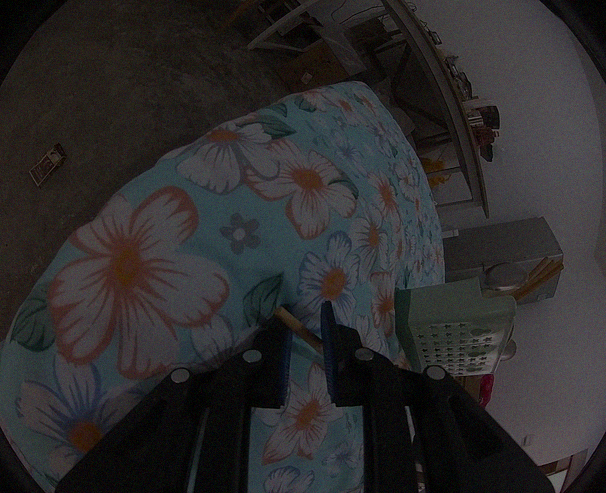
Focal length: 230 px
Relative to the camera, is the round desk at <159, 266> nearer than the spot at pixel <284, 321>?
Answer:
Yes.
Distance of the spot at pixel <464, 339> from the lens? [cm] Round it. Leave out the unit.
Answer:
20
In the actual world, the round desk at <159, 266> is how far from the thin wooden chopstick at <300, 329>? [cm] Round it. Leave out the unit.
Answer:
7
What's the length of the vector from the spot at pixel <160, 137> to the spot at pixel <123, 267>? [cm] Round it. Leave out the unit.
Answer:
64
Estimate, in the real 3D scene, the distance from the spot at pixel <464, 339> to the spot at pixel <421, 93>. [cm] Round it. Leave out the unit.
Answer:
184
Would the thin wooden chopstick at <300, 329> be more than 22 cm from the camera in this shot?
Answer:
No.
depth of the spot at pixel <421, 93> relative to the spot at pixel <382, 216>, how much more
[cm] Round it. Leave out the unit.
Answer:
108
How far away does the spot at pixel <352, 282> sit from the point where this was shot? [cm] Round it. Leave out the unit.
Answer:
15
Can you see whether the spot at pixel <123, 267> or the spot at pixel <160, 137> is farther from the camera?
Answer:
spot at pixel <160, 137>
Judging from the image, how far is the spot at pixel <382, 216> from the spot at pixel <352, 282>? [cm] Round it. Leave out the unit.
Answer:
7
